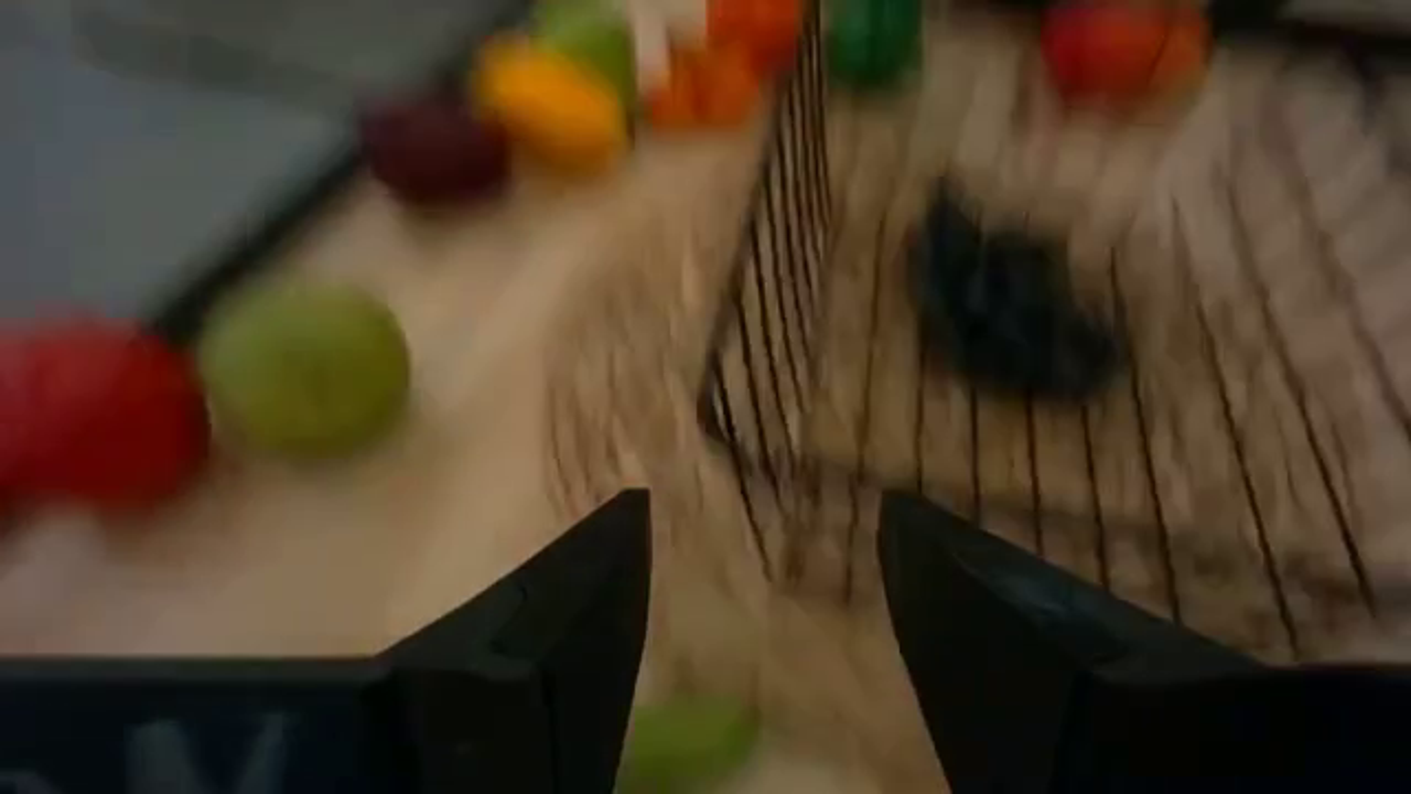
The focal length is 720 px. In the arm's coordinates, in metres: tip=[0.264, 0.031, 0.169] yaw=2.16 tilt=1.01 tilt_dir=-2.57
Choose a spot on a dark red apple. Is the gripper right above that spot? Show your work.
Dark red apple: at (433, 151)
Going straight down, the gripper lands at: (733, 763)
Offset right in the picture ≈ -0.161 m
Offset up in the picture ≈ 0.296 m
Picture right, in the arm's axes = (cos(yaw), sin(yaw)) = (cos(2.16), sin(2.16)) = (-0.556, 0.831)
Picture up, in the arm's axes = (-sin(yaw), cos(yaw)) = (-0.831, -0.556)
Move = offset right × picture right + offset up × picture up = -0.161 × (-0.556, 0.831) + 0.296 × (-0.831, -0.556) = (-0.156, -0.298) m
Target = tip + move = (0.264, 0.031) + (-0.156, -0.298) = (0.108, -0.267) m
Distance to move = √((-0.156)² + (-0.298)²) = 0.336 m
Lined up (within 0.02 m)? 0.336 ≥ 0.02, so no
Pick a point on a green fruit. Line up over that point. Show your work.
Green fruit: at (300, 356)
Going straight down, the gripper lands at: (733, 763)
Offset right in the picture ≈ -0.177 m
Offset up in the picture ≈ 0.142 m
Picture right, in the arm's axes = (cos(yaw), sin(yaw)) = (cos(2.16), sin(2.16)) = (-0.556, 0.831)
Picture up, in the arm's axes = (-sin(yaw), cos(yaw)) = (-0.831, -0.556)
Move = offset right × picture right + offset up × picture up = -0.177 × (-0.556, 0.831) + 0.142 × (-0.831, -0.556) = (-0.020, -0.226) m
Target = tip + move = (0.264, 0.031) + (-0.020, -0.226) = (0.244, -0.195) m
Distance to move = √((-0.020)² + (-0.226)²) = 0.227 m
Lined up to begin with (within 0.02 m)? 0.227 ≥ 0.02, so no
